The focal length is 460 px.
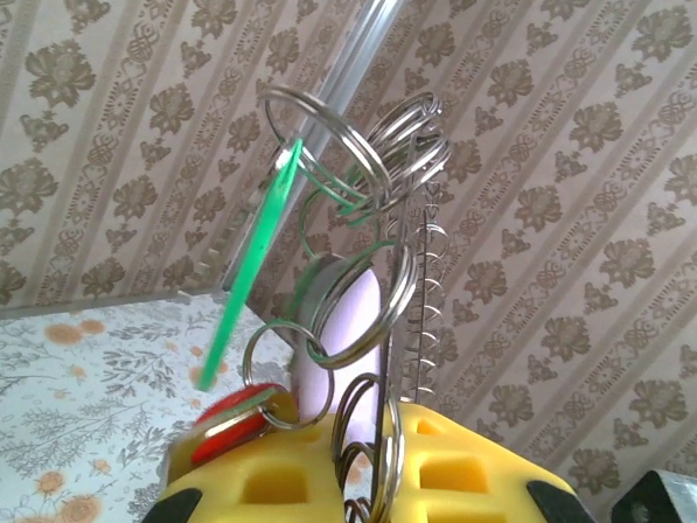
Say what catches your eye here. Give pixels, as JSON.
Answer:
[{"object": "red tag", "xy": [228, 433]}, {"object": "pale purple tag", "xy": [350, 336]}, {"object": "keyring", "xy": [398, 298]}, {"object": "keys", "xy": [316, 301]}, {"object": "green tag", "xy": [251, 278]}]

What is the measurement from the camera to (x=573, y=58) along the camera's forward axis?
0.647 meters

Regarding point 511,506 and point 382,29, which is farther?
point 382,29

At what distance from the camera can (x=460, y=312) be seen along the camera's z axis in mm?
733

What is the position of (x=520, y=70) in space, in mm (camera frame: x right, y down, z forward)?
(259, -288, 681)

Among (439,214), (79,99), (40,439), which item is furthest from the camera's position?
(439,214)

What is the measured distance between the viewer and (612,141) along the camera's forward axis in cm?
62.7

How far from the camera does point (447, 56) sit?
0.731 m

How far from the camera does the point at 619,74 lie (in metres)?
0.620

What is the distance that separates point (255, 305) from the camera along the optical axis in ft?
3.063

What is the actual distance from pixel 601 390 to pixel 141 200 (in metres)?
0.712

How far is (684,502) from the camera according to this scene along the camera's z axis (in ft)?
0.587

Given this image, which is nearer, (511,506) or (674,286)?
(511,506)

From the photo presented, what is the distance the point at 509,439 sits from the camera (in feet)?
2.298

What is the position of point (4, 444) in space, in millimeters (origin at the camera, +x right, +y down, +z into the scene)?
(-319, 169, 419)

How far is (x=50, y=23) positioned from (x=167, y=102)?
158 millimetres

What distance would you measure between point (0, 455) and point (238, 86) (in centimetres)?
52.1

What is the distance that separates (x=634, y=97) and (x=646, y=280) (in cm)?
25.1
